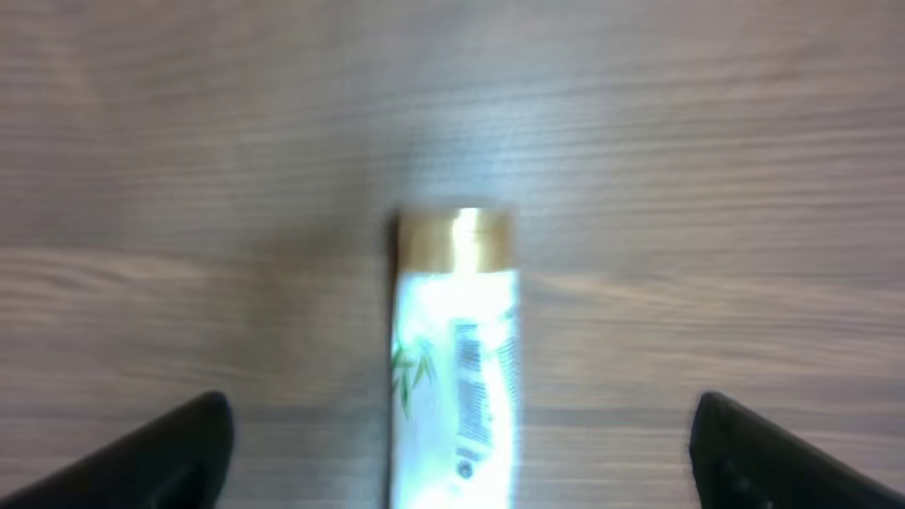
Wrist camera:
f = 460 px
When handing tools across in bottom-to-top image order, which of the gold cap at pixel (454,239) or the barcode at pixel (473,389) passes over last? the gold cap
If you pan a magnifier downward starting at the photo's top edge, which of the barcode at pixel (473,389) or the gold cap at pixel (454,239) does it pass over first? the gold cap
